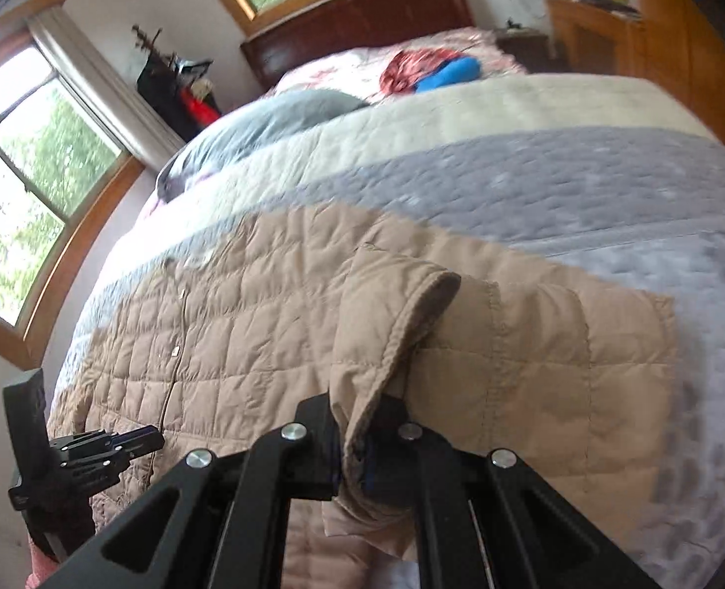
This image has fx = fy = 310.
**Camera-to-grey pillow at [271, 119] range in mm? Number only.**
715

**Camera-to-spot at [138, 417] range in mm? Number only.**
274

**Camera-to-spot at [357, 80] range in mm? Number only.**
1422

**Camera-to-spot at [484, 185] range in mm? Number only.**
248

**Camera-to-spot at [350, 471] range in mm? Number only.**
71

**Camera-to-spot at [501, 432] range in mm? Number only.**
130

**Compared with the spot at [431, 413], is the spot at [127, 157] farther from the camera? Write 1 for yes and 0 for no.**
1

